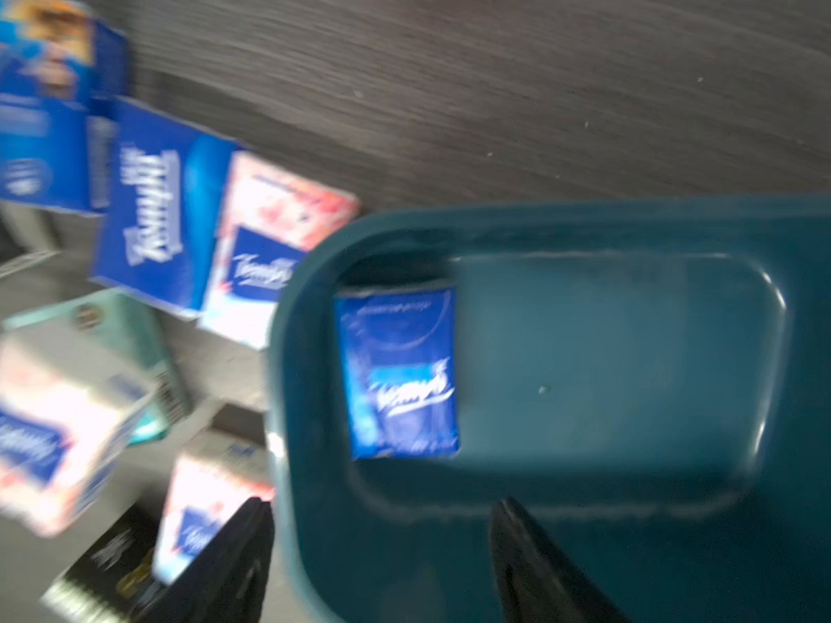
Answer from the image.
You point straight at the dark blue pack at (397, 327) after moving 0.1 cm right and 1.7 cm up.
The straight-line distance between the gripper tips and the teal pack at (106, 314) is 16.2 cm.
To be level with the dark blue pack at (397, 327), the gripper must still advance 6.7 cm.
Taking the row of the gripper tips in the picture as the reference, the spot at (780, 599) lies below it.
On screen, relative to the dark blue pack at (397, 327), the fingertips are lower.
